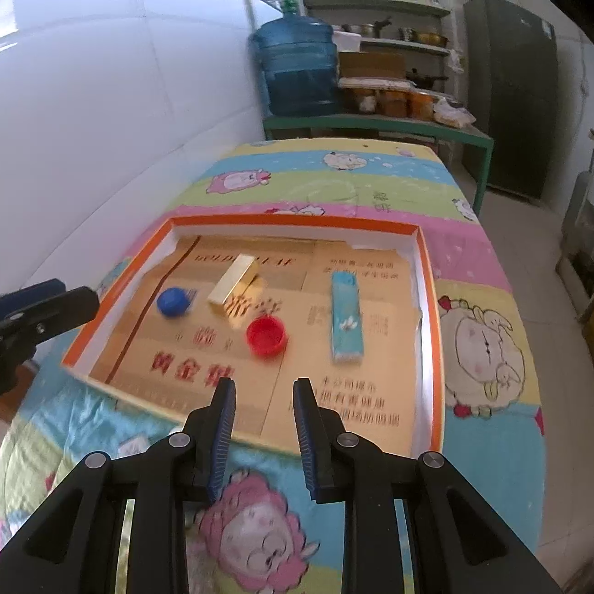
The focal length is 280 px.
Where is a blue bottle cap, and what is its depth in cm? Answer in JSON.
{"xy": [173, 302], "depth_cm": 25.2}
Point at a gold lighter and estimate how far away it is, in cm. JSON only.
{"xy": [239, 275], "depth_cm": 25.1}
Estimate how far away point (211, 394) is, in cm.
20.4
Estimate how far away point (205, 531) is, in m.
0.14
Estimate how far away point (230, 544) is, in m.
0.13
